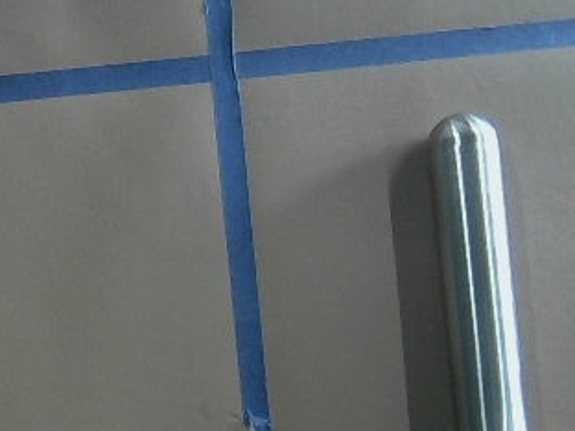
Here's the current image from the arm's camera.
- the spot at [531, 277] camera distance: 33.3 cm.
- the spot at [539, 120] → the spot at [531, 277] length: 5.8 cm.
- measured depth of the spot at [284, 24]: 32.3 cm.
